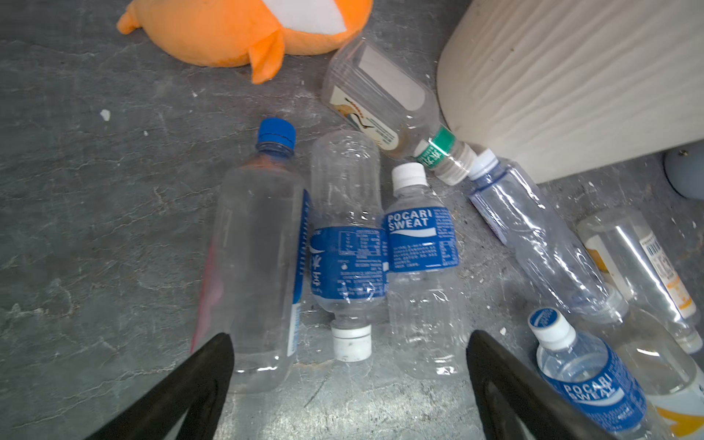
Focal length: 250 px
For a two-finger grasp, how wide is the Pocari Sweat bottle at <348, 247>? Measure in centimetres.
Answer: Something like 5.9 centimetres.
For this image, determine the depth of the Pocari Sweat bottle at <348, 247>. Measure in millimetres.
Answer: 175 millimetres or so.
